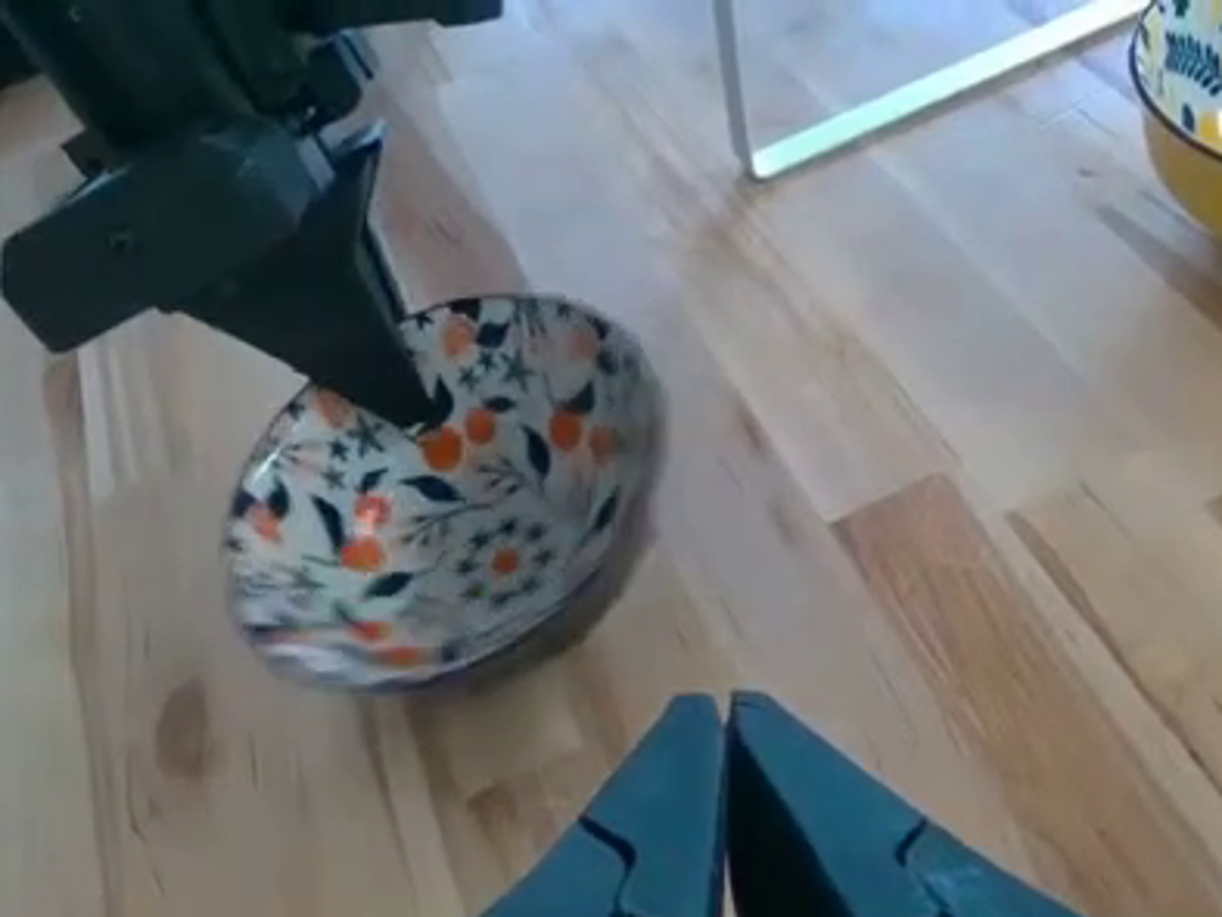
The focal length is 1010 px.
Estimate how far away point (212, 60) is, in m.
0.215
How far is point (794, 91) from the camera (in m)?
0.402
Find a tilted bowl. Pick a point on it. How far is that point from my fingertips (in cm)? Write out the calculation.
Where the fingertips would meet: at (733, 735), depth ≈ 10.9 cm
Tilted bowl: at (449, 483), depth ≈ 29.3 cm
Ahead = object depth - fingertip depth = 29.3 - 10.9 = 18.4 cm
Right of the fingertips ≈ -6.4 cm
Down from the fingertips ≈ -4.2 cm
Straight-line distance = √(ahead² + right² + down²) = √(18.4² + (-6.4)² + (-4.2)²) = 19.9 cm
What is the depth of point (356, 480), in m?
0.291
